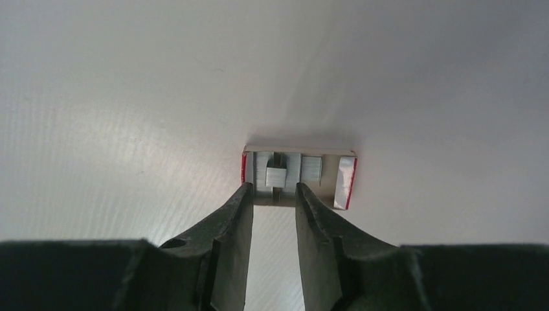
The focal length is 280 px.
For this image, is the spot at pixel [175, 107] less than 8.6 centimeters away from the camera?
no
